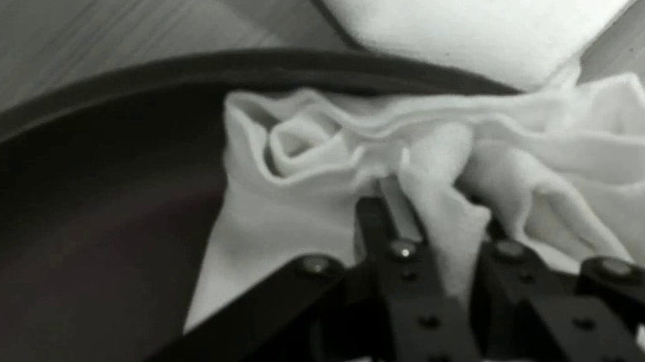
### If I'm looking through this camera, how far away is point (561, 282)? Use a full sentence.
From the viewpoint of this photo, point (561, 282) is 12.5 cm away.

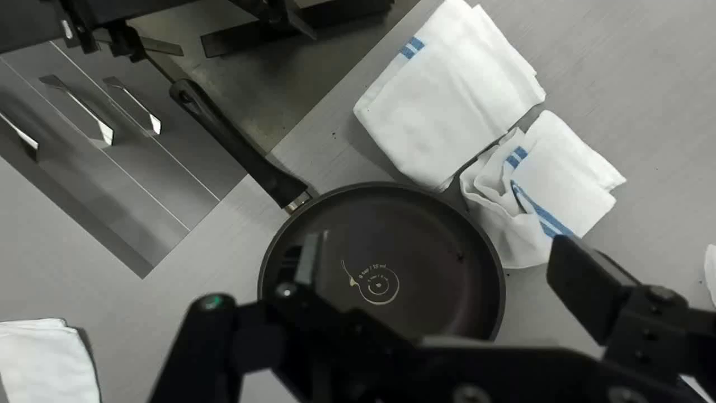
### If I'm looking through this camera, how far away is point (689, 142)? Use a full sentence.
From the viewpoint of this photo, point (689, 142) is 50.9 cm away.

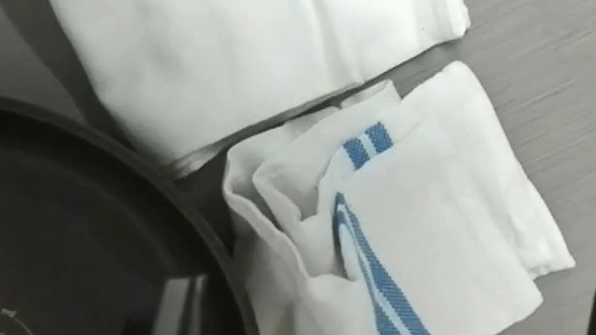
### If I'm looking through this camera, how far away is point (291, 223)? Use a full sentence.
From the viewpoint of this photo, point (291, 223) is 35.6 cm away.

